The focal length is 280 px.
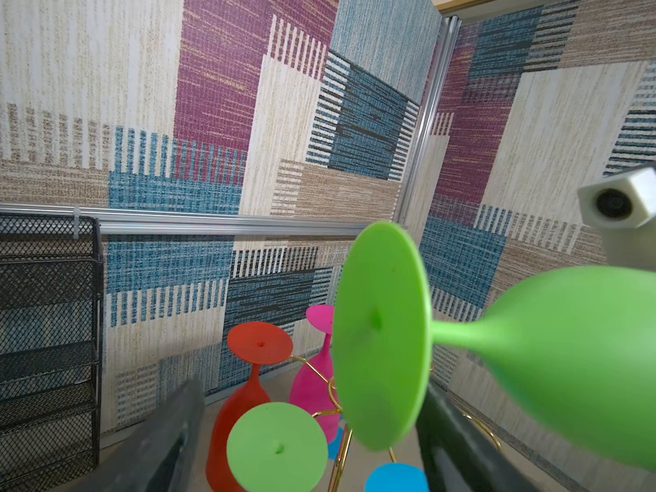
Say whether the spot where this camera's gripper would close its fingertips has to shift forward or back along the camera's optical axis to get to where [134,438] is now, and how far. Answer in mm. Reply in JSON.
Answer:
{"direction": "back", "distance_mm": 29}

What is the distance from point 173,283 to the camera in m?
0.502

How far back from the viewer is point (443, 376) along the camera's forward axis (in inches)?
34.14

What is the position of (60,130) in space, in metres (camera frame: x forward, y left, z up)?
(0.327, 0.345, 0.139)

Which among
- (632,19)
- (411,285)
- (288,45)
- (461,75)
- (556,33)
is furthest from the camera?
(461,75)

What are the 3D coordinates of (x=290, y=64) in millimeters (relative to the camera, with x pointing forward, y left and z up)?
(503, 73, 319)

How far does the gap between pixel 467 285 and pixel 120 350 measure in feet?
2.723

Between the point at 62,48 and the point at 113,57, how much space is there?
5.2cm

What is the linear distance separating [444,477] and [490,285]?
778 mm

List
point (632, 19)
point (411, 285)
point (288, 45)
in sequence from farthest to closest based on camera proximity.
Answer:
1. point (632, 19)
2. point (288, 45)
3. point (411, 285)

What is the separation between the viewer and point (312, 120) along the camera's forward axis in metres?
0.580

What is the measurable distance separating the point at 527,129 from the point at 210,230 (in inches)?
29.48

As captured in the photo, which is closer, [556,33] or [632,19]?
[632,19]

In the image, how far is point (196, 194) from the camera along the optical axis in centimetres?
47.3

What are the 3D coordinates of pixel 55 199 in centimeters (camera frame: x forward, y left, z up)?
(34.8, 37.3, 5.9)

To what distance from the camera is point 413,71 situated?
0.757m

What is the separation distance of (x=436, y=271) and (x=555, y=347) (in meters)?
0.789

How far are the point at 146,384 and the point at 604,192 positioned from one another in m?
0.694

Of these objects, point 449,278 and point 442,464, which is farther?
point 449,278

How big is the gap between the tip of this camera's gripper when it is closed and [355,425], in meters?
0.024

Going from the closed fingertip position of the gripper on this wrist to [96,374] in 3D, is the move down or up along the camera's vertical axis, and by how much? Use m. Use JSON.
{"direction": "down", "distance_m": 0.146}

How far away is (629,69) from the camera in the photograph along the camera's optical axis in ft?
1.859

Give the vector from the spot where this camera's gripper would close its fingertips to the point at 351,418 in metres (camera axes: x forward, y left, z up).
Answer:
(0.013, -0.016, -0.013)

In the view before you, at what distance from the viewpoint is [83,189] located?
1.193ft

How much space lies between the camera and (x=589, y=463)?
0.648 meters

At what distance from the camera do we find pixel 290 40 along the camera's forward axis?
1.603 ft

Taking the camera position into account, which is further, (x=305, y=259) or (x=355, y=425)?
(x=305, y=259)
